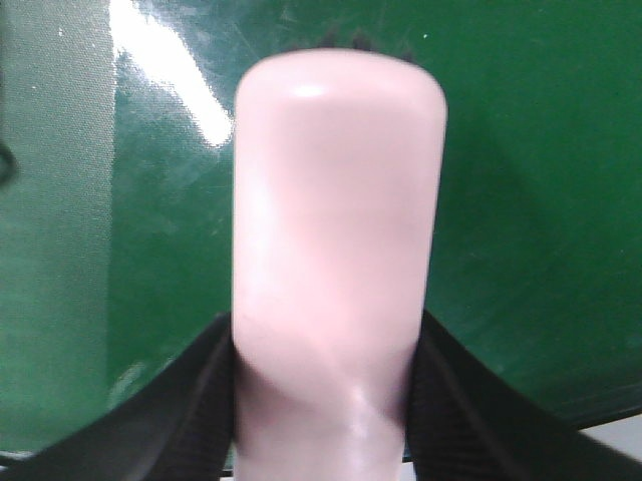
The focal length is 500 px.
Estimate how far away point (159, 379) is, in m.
0.092
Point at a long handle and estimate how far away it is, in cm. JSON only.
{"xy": [339, 127], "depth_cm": 9.3}
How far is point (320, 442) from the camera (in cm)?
10.3
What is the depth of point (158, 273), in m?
0.257
